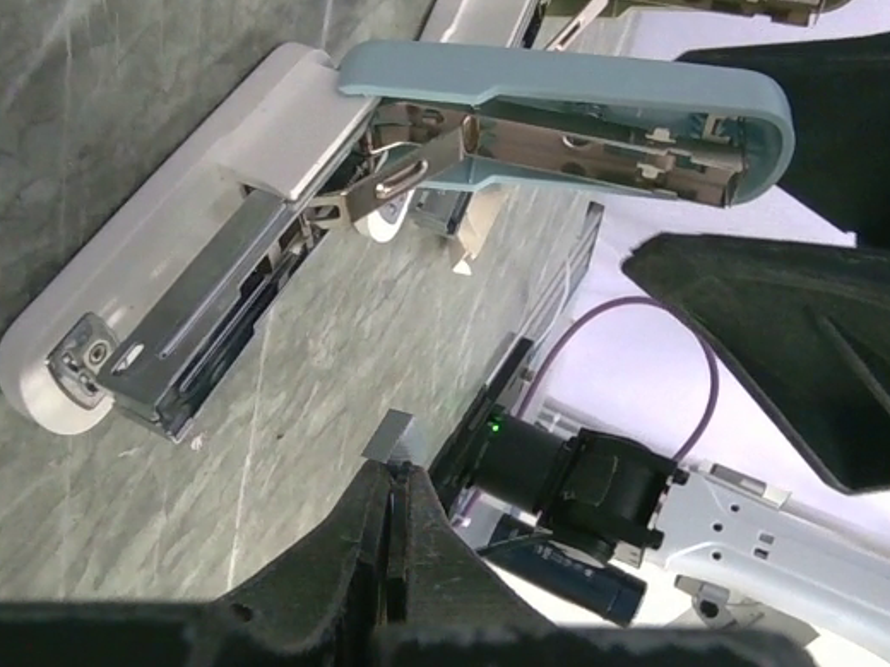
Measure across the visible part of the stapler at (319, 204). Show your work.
True size ≈ 13.9 cm
Edges: (1, 339), (660, 61)
Size in the image = sqrt((660 - 1)^2 + (339 - 61)^2) = 715 px
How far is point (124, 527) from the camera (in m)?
0.195
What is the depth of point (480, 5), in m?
0.231
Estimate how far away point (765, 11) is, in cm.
22.3
